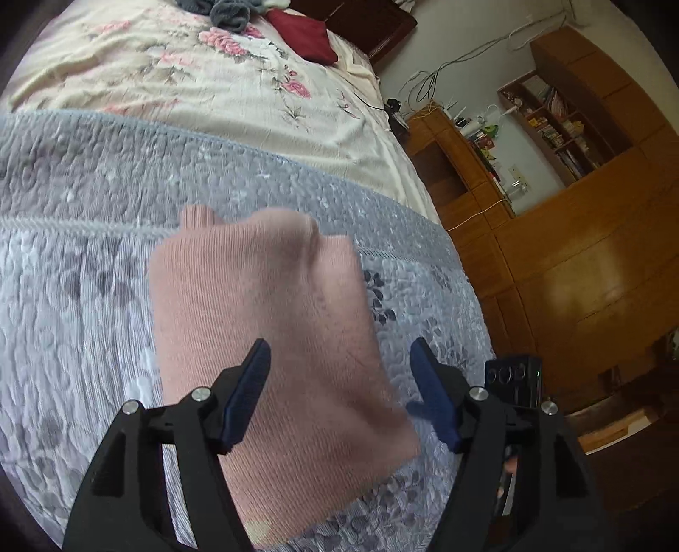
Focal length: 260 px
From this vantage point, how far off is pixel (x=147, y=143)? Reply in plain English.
Depth: 222 millimeters.
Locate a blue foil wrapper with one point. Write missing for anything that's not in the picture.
missing
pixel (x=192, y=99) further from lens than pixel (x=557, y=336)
no
